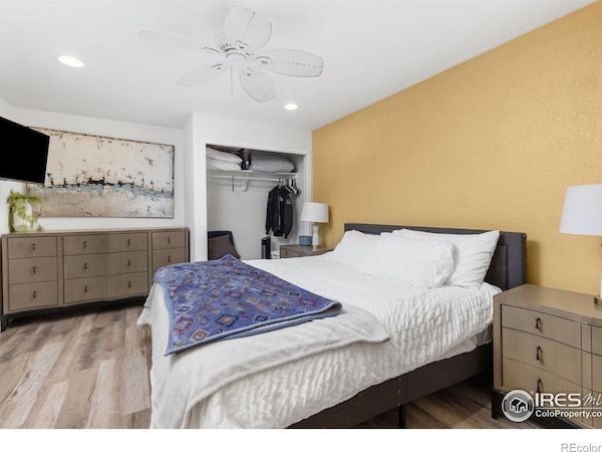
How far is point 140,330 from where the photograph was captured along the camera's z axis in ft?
9.46

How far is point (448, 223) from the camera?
98.8 inches

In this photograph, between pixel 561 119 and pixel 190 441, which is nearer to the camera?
pixel 190 441

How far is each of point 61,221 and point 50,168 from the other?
626 mm

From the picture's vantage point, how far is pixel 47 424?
1.60 meters

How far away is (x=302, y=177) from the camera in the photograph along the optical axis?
451 cm

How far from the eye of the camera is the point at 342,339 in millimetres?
1233

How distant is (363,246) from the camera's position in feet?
8.91

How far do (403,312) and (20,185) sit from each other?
13.7ft

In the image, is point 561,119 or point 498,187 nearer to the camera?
point 561,119

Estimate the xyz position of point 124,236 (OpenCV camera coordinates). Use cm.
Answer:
(-208, 12, 350)

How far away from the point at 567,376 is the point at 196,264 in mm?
2414

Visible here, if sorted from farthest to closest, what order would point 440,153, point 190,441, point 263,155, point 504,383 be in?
point 263,155, point 440,153, point 504,383, point 190,441

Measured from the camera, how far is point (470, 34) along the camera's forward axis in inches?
78.4

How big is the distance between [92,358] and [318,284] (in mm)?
1917

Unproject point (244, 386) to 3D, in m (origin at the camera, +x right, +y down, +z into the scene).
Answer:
(-0.19, 0.55, 1.01)

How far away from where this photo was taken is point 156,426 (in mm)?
1023

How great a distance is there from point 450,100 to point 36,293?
4.40 metres

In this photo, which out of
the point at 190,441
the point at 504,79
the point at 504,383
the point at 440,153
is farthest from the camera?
the point at 440,153

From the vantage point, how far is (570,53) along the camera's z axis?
179 cm

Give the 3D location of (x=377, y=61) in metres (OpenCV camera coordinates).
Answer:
(0.61, -1.30, 2.32)

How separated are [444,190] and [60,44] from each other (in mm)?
3104

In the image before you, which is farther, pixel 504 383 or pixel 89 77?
pixel 89 77
